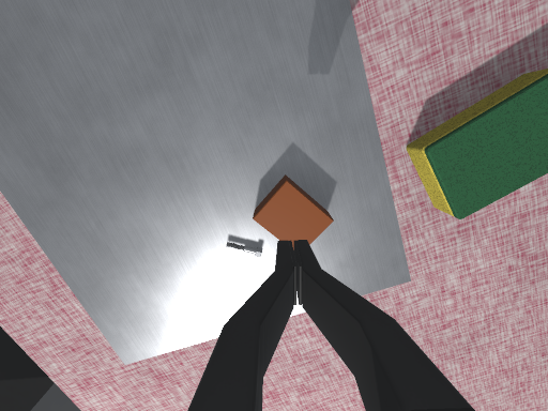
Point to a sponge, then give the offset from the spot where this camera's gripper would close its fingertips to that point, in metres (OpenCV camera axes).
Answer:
(486, 148), offset (0.154, -0.073, 0.054)

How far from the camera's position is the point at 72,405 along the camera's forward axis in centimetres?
118.7

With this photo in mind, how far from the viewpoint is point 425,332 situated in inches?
11.19

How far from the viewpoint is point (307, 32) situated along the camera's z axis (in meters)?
0.19

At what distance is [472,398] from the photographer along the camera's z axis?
1.040 feet

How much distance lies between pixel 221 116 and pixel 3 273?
289 millimetres

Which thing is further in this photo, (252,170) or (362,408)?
(362,408)

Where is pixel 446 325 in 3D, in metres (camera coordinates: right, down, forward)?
(0.201, 0.140, 0.282)

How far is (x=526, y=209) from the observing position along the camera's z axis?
23.9 centimetres

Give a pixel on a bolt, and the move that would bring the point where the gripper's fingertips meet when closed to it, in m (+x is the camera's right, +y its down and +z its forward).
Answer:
(246, 248), offset (-0.038, 0.015, 0.109)

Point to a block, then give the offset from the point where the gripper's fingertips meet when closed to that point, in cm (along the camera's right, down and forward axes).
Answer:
(291, 213), offset (0.5, -2.2, 7.6)

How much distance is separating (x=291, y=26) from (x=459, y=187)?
18.8 cm

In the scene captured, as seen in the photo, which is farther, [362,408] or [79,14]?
[362,408]

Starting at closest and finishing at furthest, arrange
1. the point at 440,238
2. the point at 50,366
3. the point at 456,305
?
the point at 440,238 < the point at 456,305 < the point at 50,366

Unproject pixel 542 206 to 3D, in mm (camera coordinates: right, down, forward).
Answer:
(264, 1, 238)

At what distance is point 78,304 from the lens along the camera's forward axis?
27.1 centimetres

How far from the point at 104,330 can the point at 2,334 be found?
1.91 m

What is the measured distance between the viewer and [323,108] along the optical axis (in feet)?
0.69

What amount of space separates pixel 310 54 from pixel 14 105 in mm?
257

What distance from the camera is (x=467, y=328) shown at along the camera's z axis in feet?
0.93
